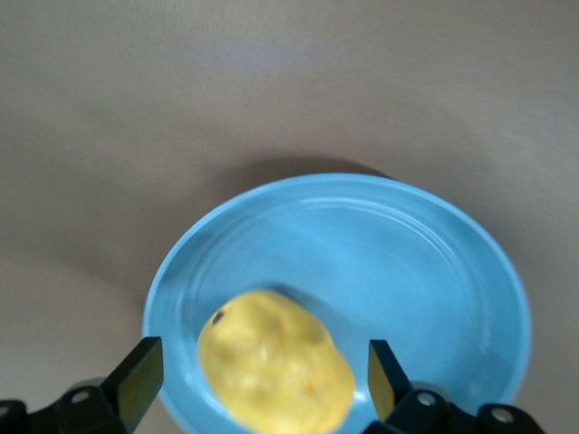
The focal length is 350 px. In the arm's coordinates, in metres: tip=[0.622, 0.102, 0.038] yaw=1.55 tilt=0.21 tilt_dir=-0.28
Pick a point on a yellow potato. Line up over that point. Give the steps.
Yellow potato: pixel (274, 366)
Spot straight below the gripper: (268, 345)
Error right in the picture ~ 0.004 m
Error up in the picture ~ -0.001 m
Picture right, in the arm's axes = (cos(yaw), sin(yaw)) = (cos(1.55), sin(1.55)) = (0.021, 1.000)
Picture up, in the arm's axes = (-sin(yaw), cos(yaw)) = (-1.000, 0.021)
Move = error right * picture right + error up * picture up = 0.004 * (0.021, 1.000) + (-0.001) * (-1.000, 0.021) = (0.001, 0.004) m
Goal = tip + move = (0.622, 0.102) + (0.001, 0.004) = (0.623, 0.106) m
Length of the move = sqrt(0.001**2 + 0.004**2) = 0.004 m
Lined up already (within 0.02 m)? 0.004 < 0.02, so yes
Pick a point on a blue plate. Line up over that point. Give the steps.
Blue plate: pixel (378, 257)
Spot straight below the gripper: (268, 345)
Error right in the picture ~ 0.055 m
Error up in the picture ~ 0.030 m
Picture right, in the arm's axes = (cos(yaw), sin(yaw)) = (cos(1.55), sin(1.55)) = (0.021, 1.000)
Picture up, in the arm's axes = (-sin(yaw), cos(yaw)) = (-1.000, 0.021)
Move = error right * picture right + error up * picture up = 0.055 * (0.021, 1.000) + 0.030 * (-1.000, 0.021) = (-0.029, 0.056) m
Goal = tip + move = (0.622, 0.102) + (-0.029, 0.056) = (0.593, 0.158) m
Length of the move = sqrt((-0.029)**2 + 0.056**2) = 0.063 m
Lined up already (within 0.02 m)? 0.063 >= 0.02, so no
